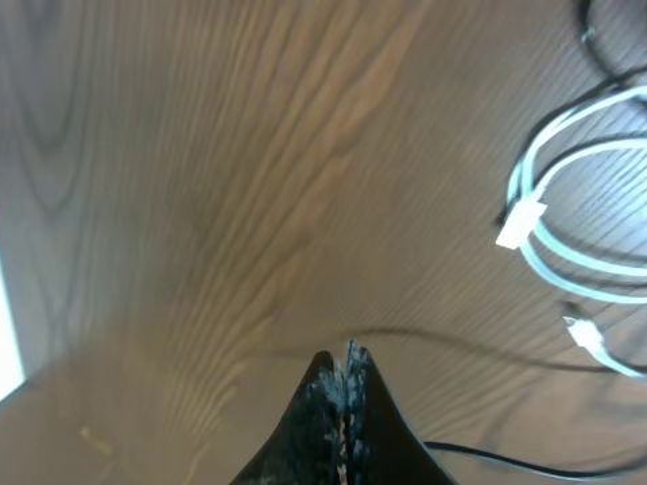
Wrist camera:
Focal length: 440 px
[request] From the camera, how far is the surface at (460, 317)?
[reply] Looks like 290mm.
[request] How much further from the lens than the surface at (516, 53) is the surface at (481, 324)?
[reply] Close to 89mm.
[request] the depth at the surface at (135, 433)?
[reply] 688mm.
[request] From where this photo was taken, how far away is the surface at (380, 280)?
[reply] Depth: 302mm.
